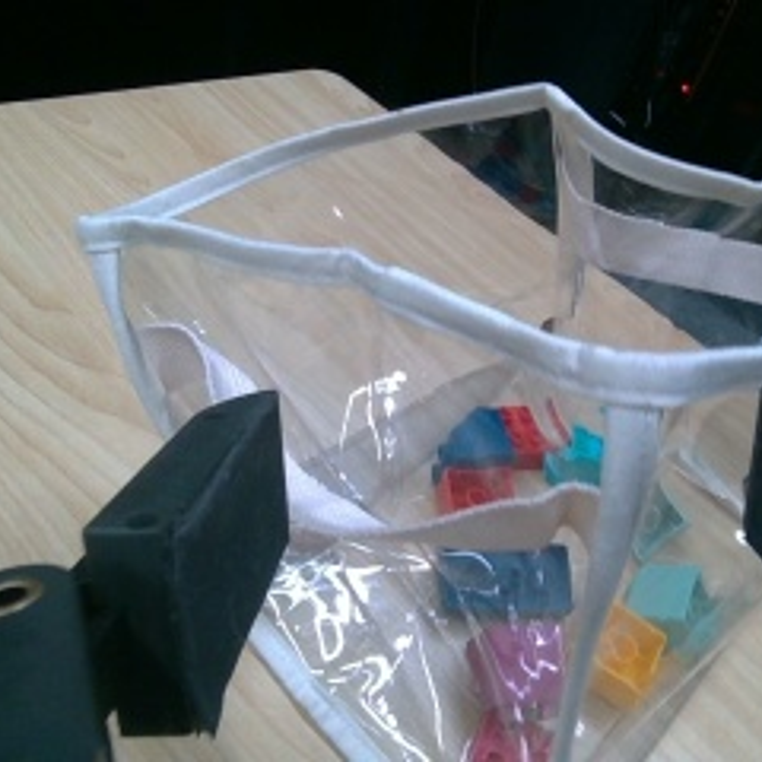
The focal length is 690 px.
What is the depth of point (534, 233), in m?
0.546
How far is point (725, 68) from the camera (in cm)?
184.9
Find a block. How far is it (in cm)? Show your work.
Location: (500, 582)
Endpoints: (439, 581), (569, 581)
Span in pixels = 569 - 439 = 130 px
Actual span ≈ 6.1 cm
Distance = focal length · actual span / span in pixels = 690 · 6.1 / 130 = 32.4 cm
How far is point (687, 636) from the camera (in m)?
0.322
